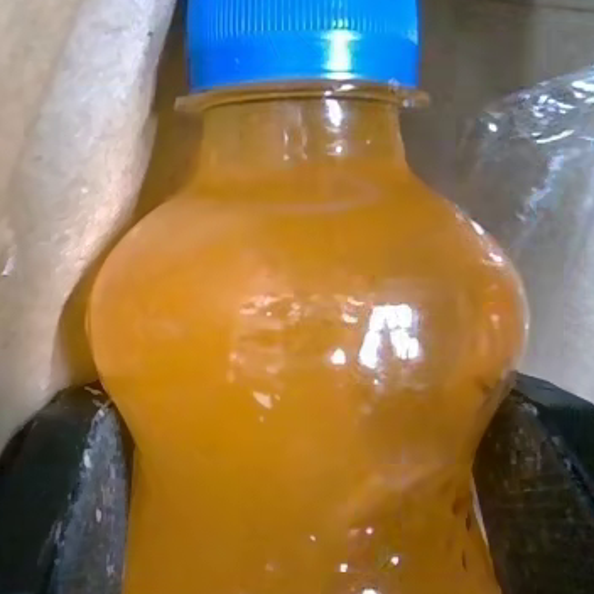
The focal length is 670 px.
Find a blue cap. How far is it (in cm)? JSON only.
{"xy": [309, 9], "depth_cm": 7.8}
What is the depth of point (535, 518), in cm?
7.7
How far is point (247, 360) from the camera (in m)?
0.075
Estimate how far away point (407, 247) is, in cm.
7.9
